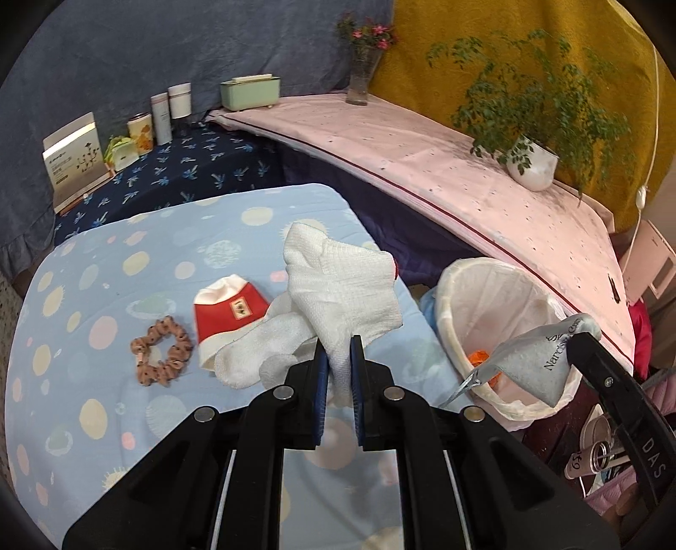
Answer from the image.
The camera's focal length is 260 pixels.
sensor-to-bin located at [461, 292] distance	0.383 meters
the blue dotted cloth located at [127, 262] / the bin located at [461, 292] distance	0.514 meters
camera range to the pouch located at [532, 360]	0.112 meters
